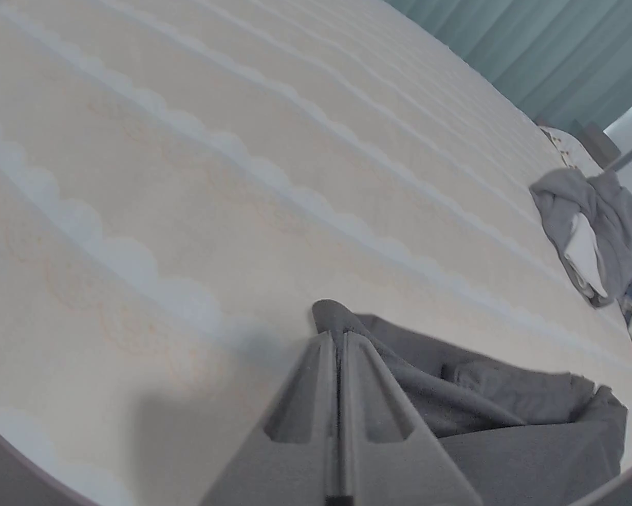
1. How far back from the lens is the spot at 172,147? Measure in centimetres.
12.1 centimetres
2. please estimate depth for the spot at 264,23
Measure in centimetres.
21.6 centimetres
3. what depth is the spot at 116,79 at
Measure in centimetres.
11.8 centimetres
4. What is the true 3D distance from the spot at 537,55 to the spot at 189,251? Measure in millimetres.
1645 millimetres
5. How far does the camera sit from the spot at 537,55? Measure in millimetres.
815 millimetres
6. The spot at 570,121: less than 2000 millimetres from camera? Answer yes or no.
yes
